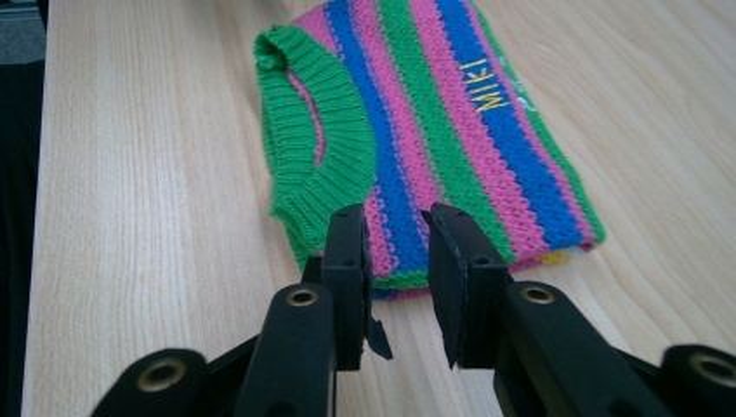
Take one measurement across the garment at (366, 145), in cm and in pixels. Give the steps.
True size ≈ 12.6 cm
Edge pixels: (269, 165), (536, 112)
Size in the image = sqrt((536 - 269)^2 + (165 - 112)^2) = 272 px
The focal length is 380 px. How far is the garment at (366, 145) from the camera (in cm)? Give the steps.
Depth = focal length * true size / size in the image = 380 * 12.6 / 272 = 17.6 cm
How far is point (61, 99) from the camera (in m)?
0.18
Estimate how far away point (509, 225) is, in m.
0.15
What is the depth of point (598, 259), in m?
0.17
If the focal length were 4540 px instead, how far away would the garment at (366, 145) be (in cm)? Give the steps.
Depth = focal length * true size / size in the image = 4540 * 12.6 / 272 = 210.3 cm
